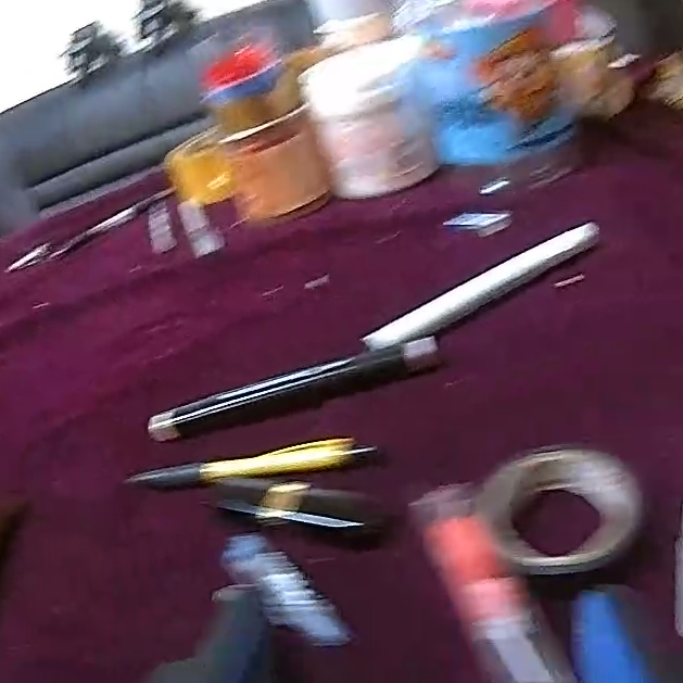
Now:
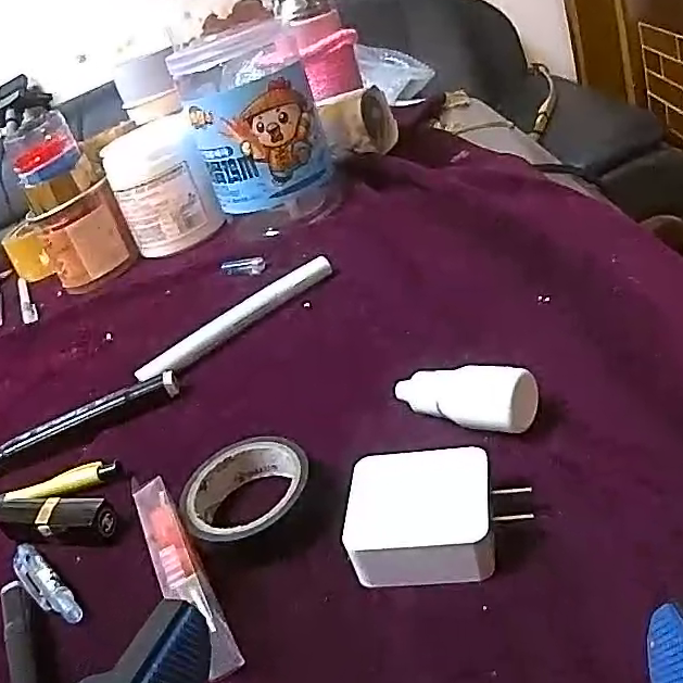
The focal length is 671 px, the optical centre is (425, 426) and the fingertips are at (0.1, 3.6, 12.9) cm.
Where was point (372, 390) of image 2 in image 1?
[672, 403]
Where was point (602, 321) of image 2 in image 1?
out of view
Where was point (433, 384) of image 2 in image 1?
out of view
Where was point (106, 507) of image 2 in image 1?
[370, 506]
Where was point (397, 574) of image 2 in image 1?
out of view
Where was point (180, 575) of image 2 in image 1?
[505, 612]
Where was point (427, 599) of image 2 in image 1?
out of view
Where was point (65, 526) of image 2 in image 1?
[309, 519]
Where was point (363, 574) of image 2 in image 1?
out of view
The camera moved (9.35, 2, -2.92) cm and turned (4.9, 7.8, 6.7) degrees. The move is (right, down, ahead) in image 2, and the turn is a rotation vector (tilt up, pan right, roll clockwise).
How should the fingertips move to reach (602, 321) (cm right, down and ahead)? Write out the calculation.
Match in image 1: out of view, so can't triangulate
Depth ≈ 30.7 cm
Right of the camera ≈ 8.4 cm
Down from the camera ≈ -4.9 cm
From the fingertips = (right, down, depth) - fingertips = (8.4, -4.9, 30.7) - (0.1, 3.6, 12.9) = (8.3, -8.5, 17.8) cm
Would closing now pinch that exact spot? no
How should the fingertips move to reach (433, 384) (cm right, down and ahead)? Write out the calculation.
Match in image 1: out of view, so can't triangulate
Depth ≈ 28.8 cm
Right of the camera = (x - centre x) × depth / focal length = (433 - 425) × 28.8 / 671 = 0.3 cm
Down from the camera = (y - centre y) × depth / focal length = (384 - 426) × 28.8 / 671 = -1.8 cm
From the fingertips = (right, down, depth) - fingertips = (0.3, -1.8, 28.8) - (0.1, 3.6, 12.9) = (0.2, -5.4, 15.9) cm
Would closing now pinch that exact spot? no
